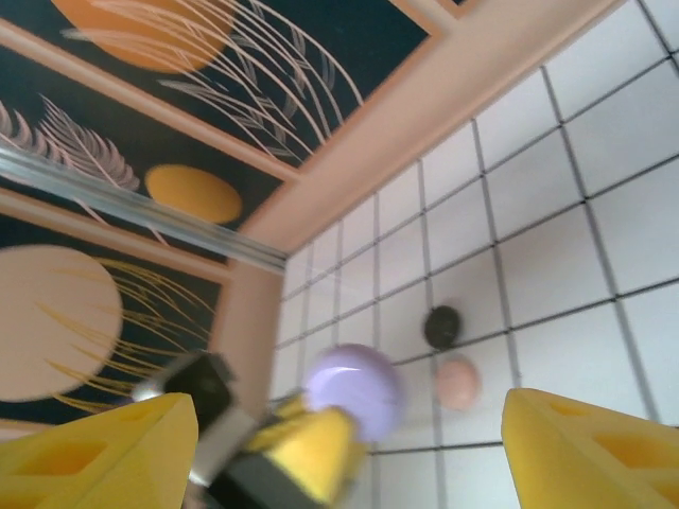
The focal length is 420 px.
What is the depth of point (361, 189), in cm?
74.2
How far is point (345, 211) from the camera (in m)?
0.770
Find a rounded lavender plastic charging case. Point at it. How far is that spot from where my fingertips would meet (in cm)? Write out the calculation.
Where the fingertips would meet: at (348, 413), depth ~ 9.3 cm
Rounded lavender plastic charging case: at (352, 379), depth ~ 19.2 cm
Forward = object depth - fingertip depth = 19.2 - 9.3 = 9.9 cm
Right of the fingertips ~ 0.4 cm
Down from the fingertips ~ 2.1 cm
Straight-line distance = sqrt(forward**2 + right**2 + down**2) = sqrt(9.9**2 + 0.4**2 + 2.1**2) = 10.1 cm
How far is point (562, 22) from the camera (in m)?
0.472
